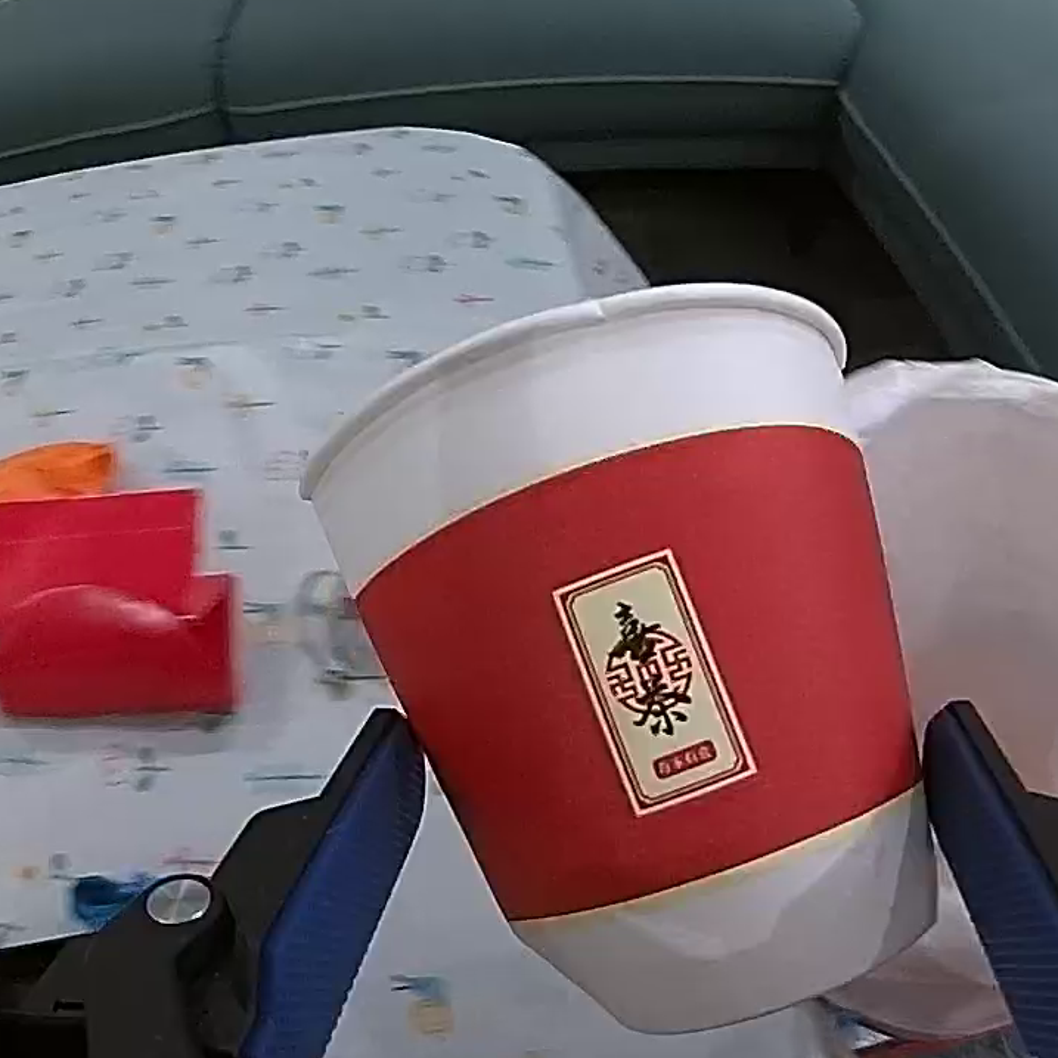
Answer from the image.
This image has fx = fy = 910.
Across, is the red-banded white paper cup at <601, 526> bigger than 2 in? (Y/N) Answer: Y
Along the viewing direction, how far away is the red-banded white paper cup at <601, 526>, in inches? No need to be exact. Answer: 4
